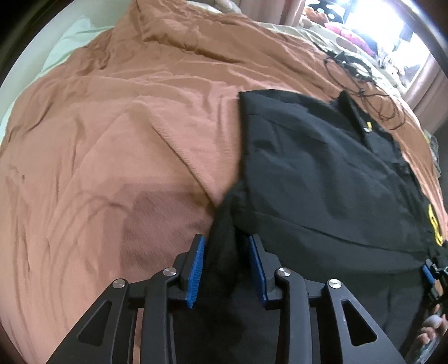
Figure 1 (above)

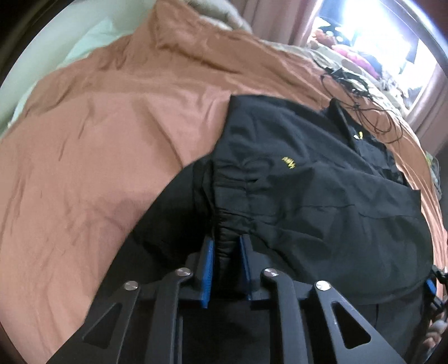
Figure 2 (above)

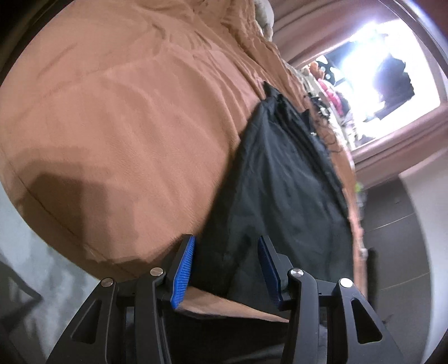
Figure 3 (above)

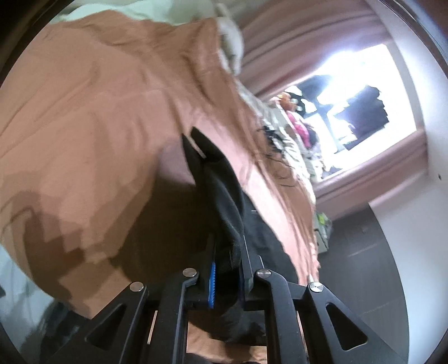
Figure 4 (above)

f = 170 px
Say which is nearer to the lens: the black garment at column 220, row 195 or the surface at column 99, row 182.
the black garment at column 220, row 195
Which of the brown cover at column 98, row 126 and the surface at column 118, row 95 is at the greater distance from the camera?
the surface at column 118, row 95
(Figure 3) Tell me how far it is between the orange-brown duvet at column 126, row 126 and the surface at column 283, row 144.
25.1 cm
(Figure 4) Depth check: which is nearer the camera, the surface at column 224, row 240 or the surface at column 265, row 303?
the surface at column 265, row 303
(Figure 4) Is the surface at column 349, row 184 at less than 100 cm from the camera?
no
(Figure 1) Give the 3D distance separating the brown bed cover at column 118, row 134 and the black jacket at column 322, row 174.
25.3 cm
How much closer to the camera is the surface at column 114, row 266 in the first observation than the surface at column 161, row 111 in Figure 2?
11.3 cm
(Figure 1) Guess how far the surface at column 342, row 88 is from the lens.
32.9 cm
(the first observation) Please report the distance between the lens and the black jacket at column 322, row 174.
17.8 cm
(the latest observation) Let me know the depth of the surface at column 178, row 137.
38.6 cm
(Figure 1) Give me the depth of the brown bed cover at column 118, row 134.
17.8 cm
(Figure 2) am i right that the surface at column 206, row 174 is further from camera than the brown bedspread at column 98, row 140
no
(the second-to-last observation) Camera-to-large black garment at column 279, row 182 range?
20.7 cm
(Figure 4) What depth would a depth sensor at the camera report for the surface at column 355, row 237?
153.5 cm
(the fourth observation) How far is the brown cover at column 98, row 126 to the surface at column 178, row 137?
20.0 cm
